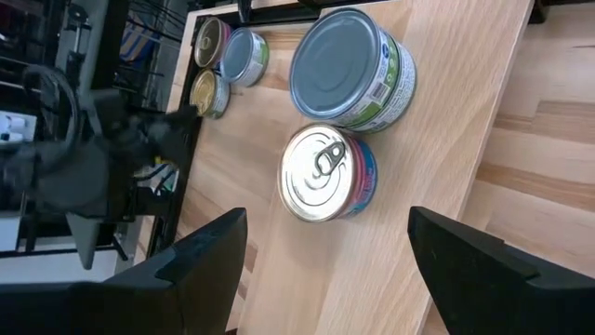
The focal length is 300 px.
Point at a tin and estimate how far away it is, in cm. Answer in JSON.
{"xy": [327, 167], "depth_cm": 24.8}
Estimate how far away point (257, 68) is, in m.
0.455
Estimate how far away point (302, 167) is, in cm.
26.5
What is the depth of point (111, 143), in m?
0.357
